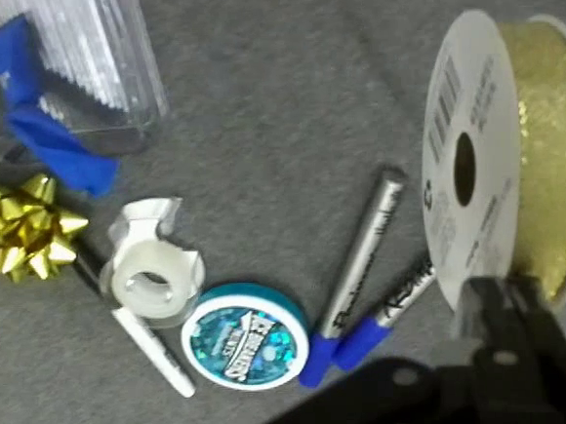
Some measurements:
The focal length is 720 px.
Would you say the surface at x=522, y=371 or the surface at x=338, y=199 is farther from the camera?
The surface at x=338, y=199.

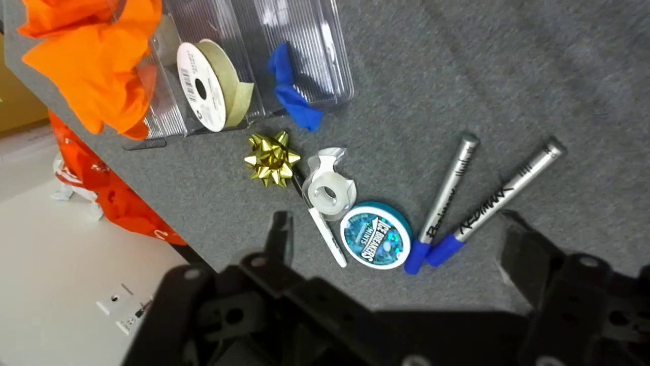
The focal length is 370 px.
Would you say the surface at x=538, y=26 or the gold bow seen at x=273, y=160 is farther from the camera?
The gold bow seen at x=273, y=160.

